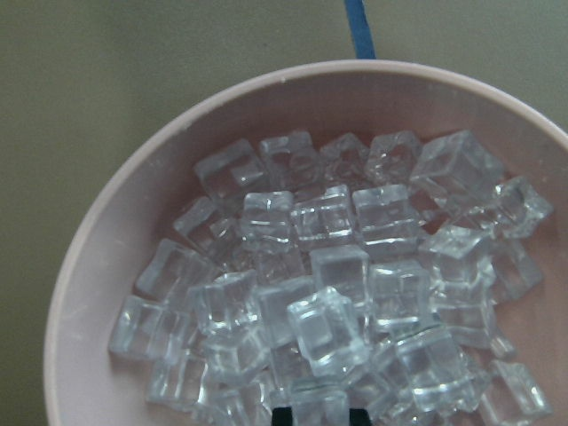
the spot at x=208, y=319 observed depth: 0.176 m
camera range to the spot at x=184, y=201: 0.173 m
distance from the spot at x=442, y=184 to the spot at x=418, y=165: 0.012 m
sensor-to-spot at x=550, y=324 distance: 0.173 m
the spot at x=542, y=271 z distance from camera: 0.172 m
